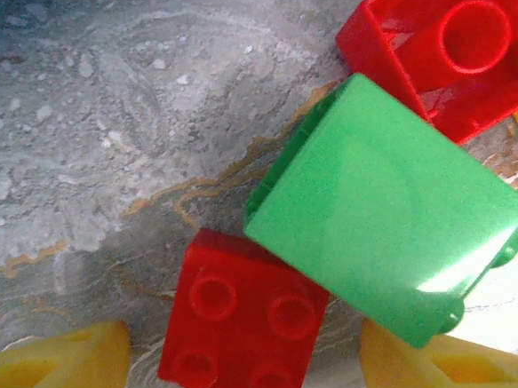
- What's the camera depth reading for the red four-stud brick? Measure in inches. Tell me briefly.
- 2.8 inches.
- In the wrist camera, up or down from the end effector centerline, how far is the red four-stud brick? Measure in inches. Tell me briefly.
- 0.8 inches up.
